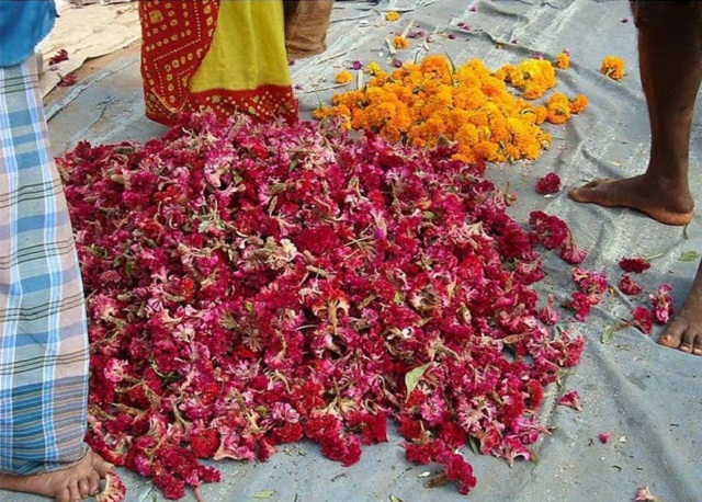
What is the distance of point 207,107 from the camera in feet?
11.3

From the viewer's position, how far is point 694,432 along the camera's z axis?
7.73ft

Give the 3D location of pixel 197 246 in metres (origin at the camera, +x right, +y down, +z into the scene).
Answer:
(-0.49, -0.02, 2.50)

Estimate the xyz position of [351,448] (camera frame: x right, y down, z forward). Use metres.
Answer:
(0.00, 0.57, 2.24)

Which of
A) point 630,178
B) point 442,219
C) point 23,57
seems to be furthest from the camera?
point 630,178

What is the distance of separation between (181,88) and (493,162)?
148 cm

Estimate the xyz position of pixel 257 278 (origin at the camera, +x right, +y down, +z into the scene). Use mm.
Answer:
(-300, 90, 2510)

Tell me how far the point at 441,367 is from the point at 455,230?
0.59 m

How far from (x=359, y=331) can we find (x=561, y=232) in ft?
3.47

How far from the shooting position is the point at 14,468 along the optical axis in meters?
2.14

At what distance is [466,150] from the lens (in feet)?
11.9

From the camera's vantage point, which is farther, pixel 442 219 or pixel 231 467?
pixel 442 219

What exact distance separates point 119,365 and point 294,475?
63cm

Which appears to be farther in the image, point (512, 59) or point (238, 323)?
point (512, 59)

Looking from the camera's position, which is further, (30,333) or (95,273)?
(95,273)

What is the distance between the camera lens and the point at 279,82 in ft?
11.4

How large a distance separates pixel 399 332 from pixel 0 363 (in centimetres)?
113

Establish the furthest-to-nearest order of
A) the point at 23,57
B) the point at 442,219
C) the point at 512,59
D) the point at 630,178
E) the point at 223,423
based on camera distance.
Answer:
1. the point at 512,59
2. the point at 630,178
3. the point at 442,219
4. the point at 223,423
5. the point at 23,57

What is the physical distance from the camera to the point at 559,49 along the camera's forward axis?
487cm

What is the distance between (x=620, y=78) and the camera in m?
4.51

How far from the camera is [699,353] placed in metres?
2.62

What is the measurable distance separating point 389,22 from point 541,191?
6.89 feet

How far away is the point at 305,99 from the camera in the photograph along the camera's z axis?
421 centimetres
